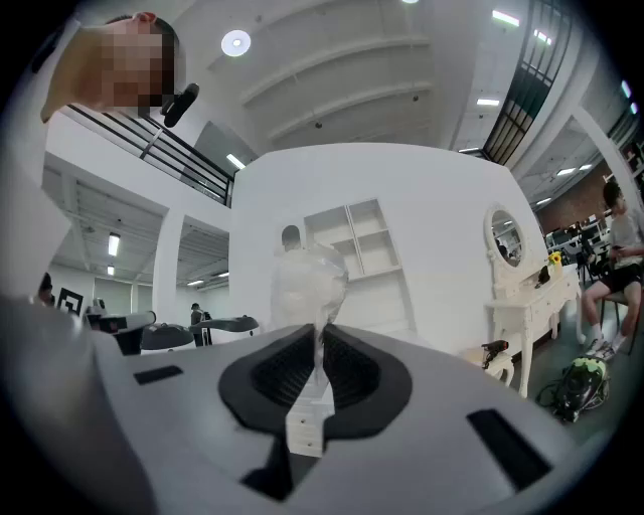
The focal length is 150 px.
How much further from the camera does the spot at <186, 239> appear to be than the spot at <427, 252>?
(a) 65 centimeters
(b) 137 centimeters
(b) 137 centimeters
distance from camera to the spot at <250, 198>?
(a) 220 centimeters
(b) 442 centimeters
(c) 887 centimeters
(a) 220 centimeters
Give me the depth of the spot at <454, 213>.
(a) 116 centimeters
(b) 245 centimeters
(a) 116 centimeters
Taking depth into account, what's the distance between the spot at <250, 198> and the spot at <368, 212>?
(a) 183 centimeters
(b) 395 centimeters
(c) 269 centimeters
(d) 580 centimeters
(a) 183 centimeters
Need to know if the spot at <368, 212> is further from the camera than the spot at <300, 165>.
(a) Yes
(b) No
(b) No
